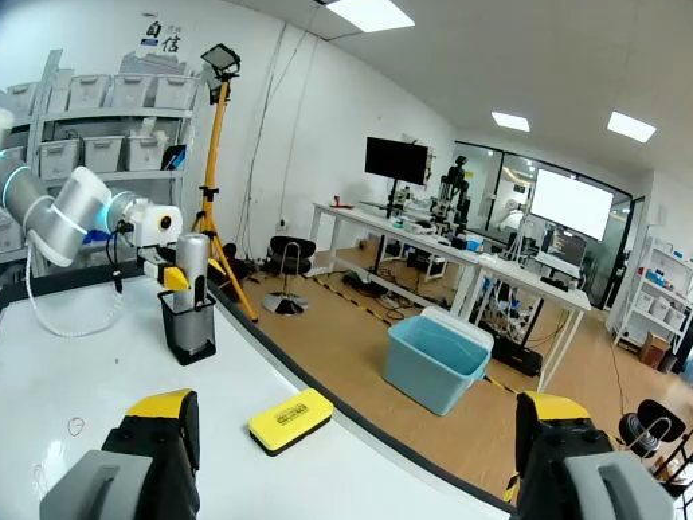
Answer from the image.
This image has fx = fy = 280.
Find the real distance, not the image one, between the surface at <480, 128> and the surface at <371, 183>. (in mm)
Roughly 2813 mm.
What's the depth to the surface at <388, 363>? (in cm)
The camera is 150.4 cm from the surface at <388, 363>.
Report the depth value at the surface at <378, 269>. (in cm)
Looks like 309.6 cm.
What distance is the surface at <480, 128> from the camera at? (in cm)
That's 468.5 cm.
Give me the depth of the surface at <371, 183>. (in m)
Somewhere near 3.922 m.
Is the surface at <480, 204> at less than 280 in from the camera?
yes
